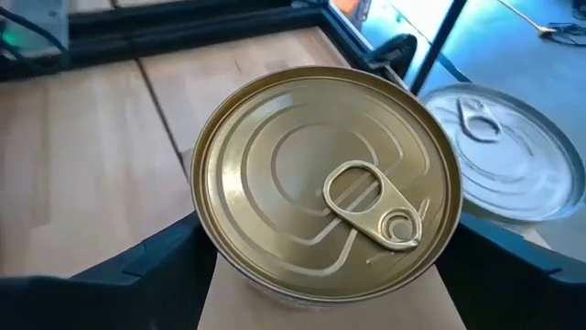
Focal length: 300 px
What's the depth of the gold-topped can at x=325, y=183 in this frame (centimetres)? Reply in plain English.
In camera coordinates, the gold-topped can at x=325, y=183 has a depth of 8.6 cm.
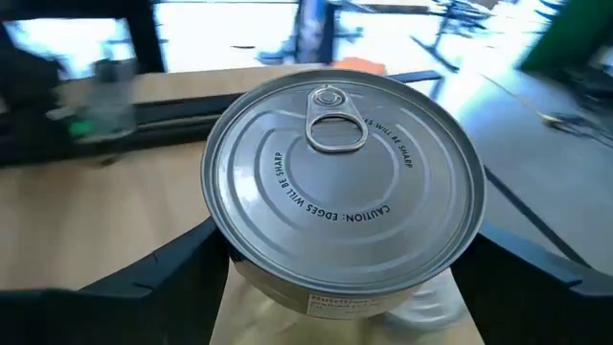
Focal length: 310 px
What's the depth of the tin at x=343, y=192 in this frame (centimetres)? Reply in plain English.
In camera coordinates, the tin at x=343, y=192 has a depth of 8.7 cm.
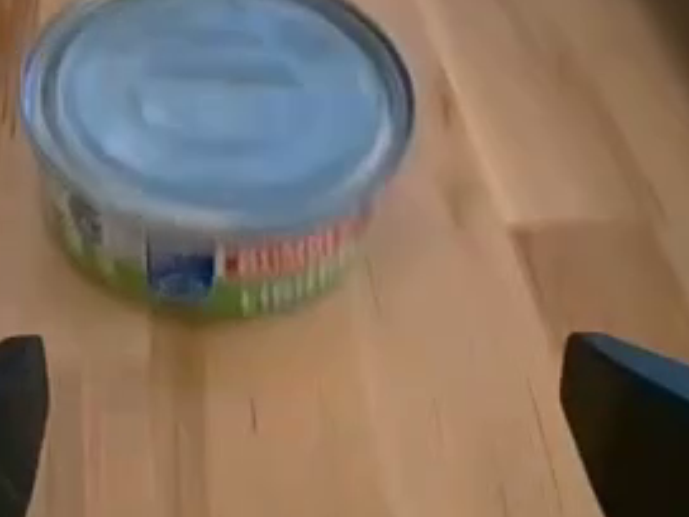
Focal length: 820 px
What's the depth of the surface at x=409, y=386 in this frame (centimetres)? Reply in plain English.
In camera coordinates, the surface at x=409, y=386 has a depth of 17.8 cm.
